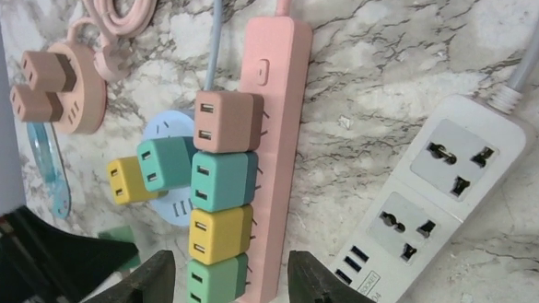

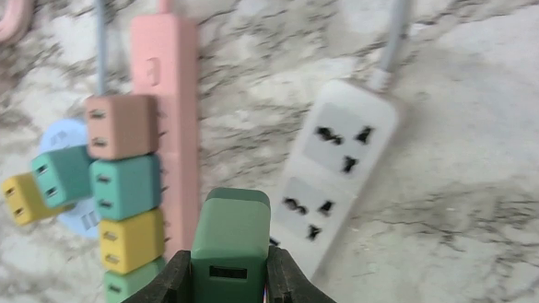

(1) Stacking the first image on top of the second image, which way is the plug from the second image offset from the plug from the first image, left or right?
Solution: Left
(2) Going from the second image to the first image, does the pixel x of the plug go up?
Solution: Yes
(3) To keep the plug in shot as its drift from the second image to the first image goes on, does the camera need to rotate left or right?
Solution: Right
